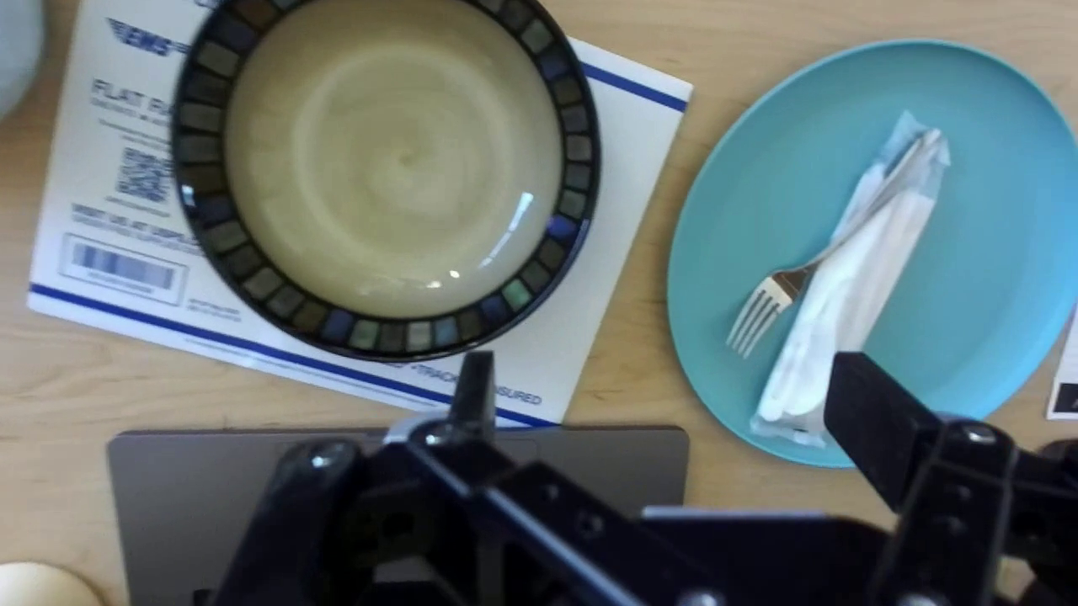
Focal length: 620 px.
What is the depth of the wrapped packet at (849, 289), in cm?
37.9
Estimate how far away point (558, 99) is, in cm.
30.9
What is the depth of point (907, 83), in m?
0.359
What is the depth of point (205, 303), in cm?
35.8
